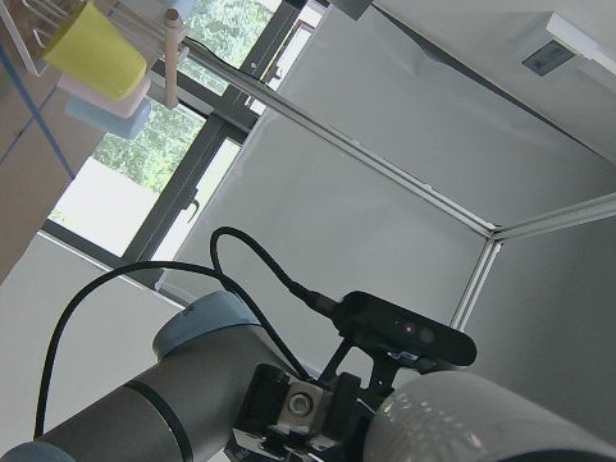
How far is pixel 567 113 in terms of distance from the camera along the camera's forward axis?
2932mm

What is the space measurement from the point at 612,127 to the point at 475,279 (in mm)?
1897

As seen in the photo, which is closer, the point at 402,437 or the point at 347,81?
the point at 402,437

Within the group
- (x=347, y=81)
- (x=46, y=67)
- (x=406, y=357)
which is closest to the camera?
(x=406, y=357)

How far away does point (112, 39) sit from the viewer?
0.60 meters

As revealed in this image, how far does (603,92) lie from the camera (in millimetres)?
2680

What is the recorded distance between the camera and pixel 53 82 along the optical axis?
87.9cm

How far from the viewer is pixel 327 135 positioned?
1.41 metres

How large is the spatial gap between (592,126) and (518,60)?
0.58m

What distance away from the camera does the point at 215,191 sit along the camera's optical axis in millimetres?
2620

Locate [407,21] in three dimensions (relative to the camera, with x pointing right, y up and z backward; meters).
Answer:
(0.494, 1.038, -2.921)

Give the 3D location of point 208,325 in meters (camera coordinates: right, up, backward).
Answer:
(-0.073, -0.069, -0.439)

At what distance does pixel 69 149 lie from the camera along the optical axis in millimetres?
1127

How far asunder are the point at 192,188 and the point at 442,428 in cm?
260.5

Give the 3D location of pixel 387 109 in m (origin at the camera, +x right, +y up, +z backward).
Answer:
(0.381, 0.584, -2.842)

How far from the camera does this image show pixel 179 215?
2701 mm

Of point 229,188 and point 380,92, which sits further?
point 380,92

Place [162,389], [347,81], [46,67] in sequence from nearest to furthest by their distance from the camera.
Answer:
[162,389]
[46,67]
[347,81]

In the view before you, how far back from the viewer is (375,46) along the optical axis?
286.8cm

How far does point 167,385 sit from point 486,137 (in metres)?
2.77

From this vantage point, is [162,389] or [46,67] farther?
[46,67]

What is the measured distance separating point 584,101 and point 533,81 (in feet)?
0.85

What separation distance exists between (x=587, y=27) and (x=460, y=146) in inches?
30.17
